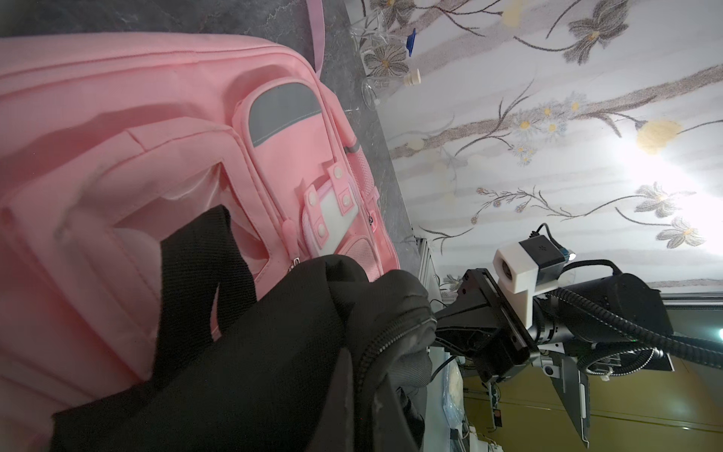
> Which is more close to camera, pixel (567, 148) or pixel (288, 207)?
pixel (288, 207)
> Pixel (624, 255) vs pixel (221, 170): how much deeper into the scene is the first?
22.1 in
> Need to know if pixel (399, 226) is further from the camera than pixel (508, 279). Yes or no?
yes
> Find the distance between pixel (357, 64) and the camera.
21.2 in
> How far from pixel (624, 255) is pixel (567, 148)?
14.5 in
